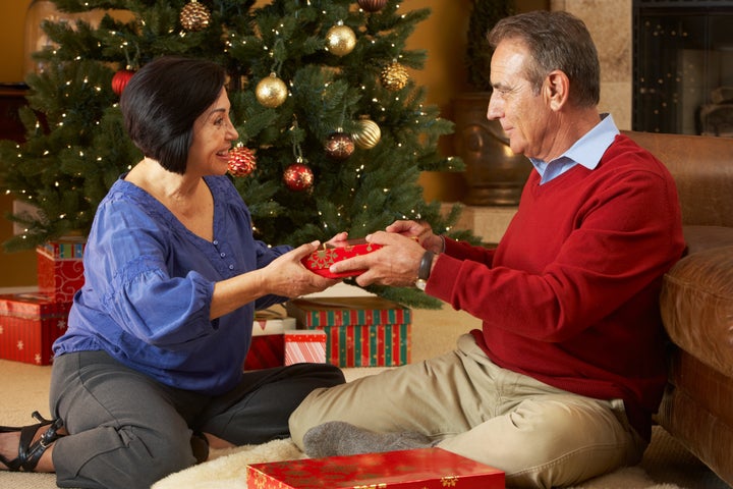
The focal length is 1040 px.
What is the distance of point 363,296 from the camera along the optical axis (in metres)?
3.40

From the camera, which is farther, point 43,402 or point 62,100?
point 62,100

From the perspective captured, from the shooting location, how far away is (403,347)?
3.23 m

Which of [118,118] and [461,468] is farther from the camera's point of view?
[118,118]

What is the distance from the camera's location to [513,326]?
1708 millimetres

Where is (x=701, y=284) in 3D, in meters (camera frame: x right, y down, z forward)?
(0.51, 0.06, 1.58)

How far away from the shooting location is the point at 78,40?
10.8 feet

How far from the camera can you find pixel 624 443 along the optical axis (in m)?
1.78

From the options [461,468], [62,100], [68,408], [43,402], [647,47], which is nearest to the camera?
[461,468]

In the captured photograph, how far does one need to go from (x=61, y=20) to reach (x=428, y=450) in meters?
2.26

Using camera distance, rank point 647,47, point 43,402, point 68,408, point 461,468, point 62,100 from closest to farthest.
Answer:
point 461,468 < point 68,408 < point 43,402 < point 62,100 < point 647,47

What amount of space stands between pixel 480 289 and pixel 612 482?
0.41m

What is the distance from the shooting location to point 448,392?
77.4 inches

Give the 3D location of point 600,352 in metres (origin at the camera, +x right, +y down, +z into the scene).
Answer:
(0.40, 0.19, 1.79)

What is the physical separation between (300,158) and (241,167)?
26cm

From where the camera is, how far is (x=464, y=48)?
5.76 m

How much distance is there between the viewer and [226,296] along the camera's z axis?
1857 mm

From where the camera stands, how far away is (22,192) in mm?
3268

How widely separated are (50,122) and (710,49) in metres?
3.47

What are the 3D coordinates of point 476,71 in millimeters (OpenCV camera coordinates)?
(569, -889, 5336)

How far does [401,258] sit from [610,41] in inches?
149

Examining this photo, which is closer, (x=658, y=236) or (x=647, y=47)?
(x=658, y=236)

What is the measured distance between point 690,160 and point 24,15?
119 inches
